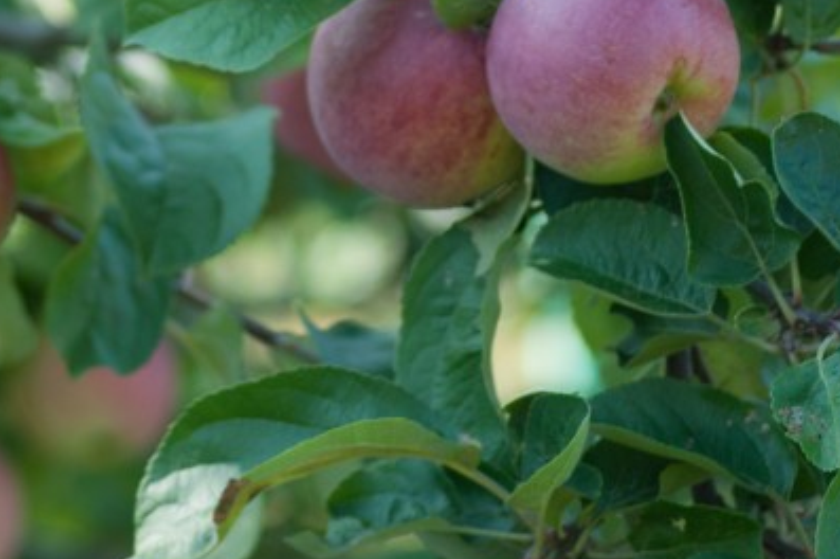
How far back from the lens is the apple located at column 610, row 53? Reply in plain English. 76.3 centimetres, roughly.
